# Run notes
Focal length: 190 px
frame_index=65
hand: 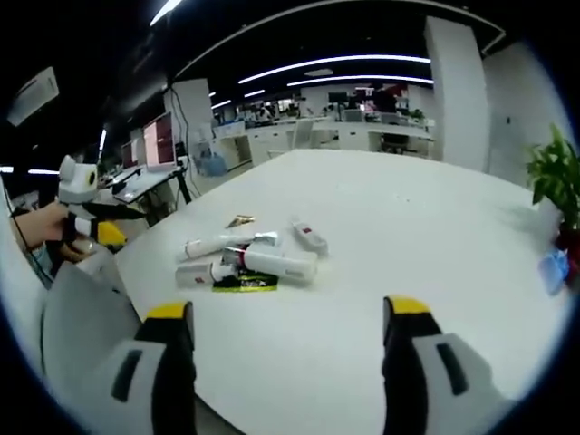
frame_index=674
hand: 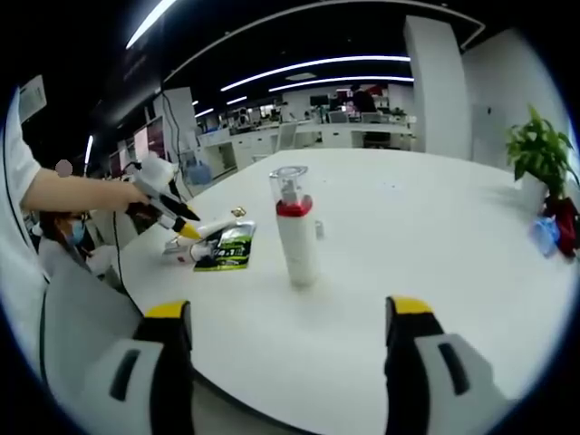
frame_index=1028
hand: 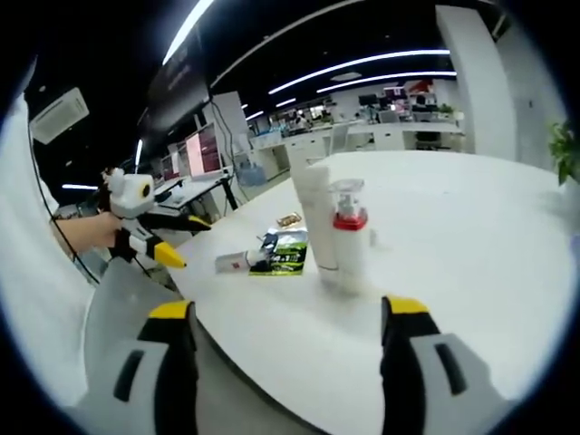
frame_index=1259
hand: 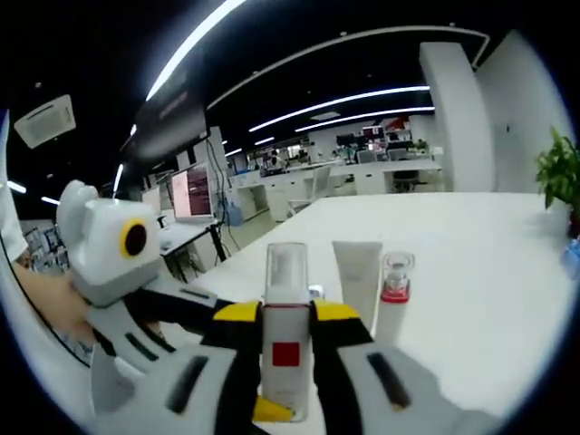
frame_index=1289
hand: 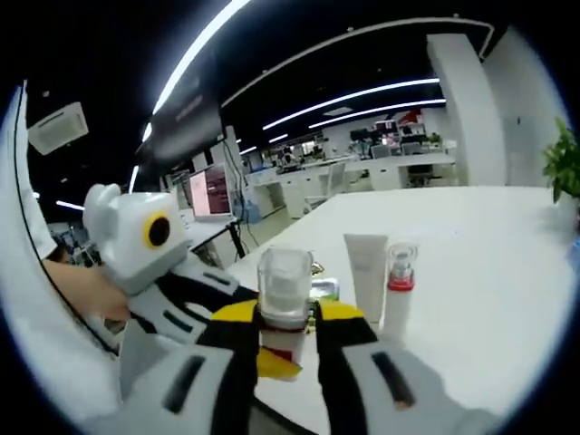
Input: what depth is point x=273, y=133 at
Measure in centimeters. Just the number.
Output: 529.2
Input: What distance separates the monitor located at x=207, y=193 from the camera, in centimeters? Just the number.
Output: 80.2
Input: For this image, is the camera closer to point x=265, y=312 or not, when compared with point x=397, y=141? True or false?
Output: true
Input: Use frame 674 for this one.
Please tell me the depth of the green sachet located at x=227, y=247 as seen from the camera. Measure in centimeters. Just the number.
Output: 37.2
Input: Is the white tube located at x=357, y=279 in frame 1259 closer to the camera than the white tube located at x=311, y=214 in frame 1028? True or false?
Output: true
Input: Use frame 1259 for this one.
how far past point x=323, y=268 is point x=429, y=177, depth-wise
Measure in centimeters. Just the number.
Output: 211.0
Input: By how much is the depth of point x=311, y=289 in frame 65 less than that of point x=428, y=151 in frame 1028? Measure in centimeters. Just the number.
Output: 51.2
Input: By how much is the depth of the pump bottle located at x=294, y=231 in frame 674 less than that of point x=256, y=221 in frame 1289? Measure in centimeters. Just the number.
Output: 349.9
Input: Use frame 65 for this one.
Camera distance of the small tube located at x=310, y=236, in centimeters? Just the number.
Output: 34.7
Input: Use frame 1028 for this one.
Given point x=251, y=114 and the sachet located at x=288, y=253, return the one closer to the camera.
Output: sachet located at x=288, y=253
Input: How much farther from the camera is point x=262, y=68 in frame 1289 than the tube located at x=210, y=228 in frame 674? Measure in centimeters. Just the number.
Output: 200.7
